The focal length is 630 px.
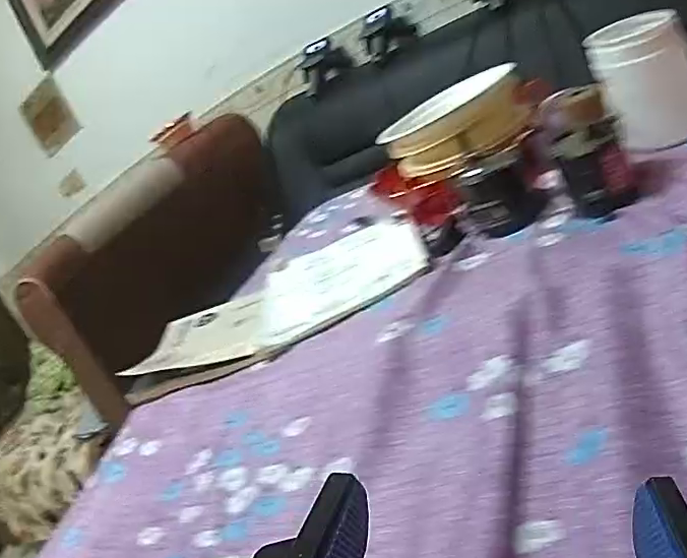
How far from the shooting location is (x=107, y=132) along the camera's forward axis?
2314mm

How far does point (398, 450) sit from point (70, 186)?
259.5 centimetres

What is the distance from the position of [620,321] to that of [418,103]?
1310 mm

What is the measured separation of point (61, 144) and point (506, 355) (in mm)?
2553

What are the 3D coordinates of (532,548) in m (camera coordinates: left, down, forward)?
(-0.071, 0.106, 0.222)

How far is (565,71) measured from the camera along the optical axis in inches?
52.37

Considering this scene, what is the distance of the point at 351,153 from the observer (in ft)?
5.494

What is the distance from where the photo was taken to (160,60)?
6.744ft

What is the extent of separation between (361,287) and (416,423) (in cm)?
21.6

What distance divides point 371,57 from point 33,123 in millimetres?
1615

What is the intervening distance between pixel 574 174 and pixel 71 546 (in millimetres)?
480

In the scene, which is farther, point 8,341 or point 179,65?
point 8,341

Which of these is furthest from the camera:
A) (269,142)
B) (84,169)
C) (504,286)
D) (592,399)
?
(84,169)

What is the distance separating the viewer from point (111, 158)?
2.375 metres

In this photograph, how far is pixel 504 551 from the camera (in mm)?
229

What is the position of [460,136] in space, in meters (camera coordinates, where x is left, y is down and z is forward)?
(-0.099, -0.126, 0.538)

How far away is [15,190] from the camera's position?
2.705 metres

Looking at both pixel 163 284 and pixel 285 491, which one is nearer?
pixel 285 491

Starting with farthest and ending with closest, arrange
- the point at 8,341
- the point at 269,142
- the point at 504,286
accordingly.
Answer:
the point at 8,341, the point at 269,142, the point at 504,286

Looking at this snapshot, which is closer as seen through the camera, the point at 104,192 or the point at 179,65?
the point at 179,65

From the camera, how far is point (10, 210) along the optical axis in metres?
2.798

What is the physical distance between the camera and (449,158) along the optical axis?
55.1 cm

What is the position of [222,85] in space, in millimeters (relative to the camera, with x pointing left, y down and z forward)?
(429, -643, 2023)
